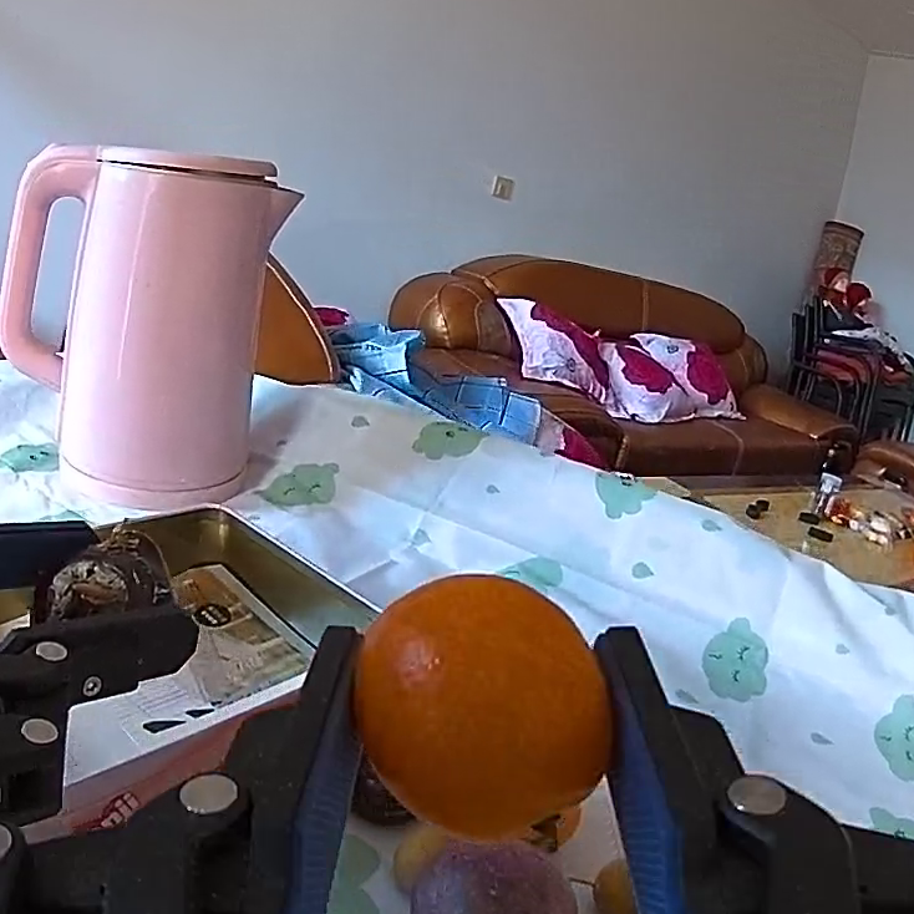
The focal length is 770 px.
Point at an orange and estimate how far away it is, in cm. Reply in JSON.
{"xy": [482, 702], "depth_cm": 9.4}
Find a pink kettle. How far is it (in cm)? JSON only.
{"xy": [151, 382], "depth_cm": 44.8}
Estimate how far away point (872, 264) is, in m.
4.12
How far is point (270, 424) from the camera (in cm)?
58.2
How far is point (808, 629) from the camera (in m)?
0.44
